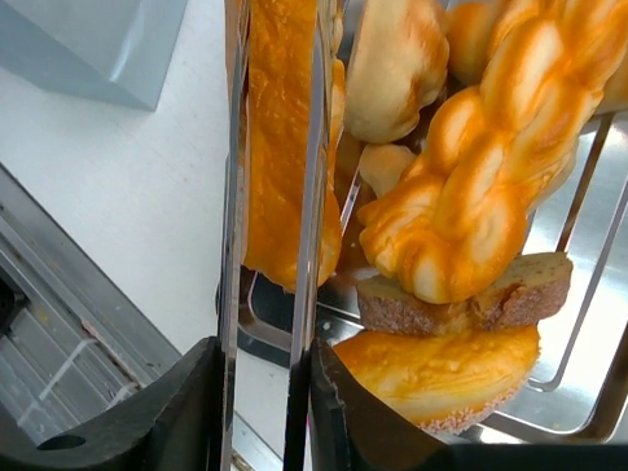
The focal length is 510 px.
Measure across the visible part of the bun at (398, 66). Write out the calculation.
Physical span ~ 5.5 cm
Endpoints: (348, 60), (447, 72)
Span in the image = sqrt((447 - 348)**2 + (72 - 60)**2) = 100 px
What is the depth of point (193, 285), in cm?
36.2
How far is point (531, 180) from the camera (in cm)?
22.4
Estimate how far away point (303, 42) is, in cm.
14.6
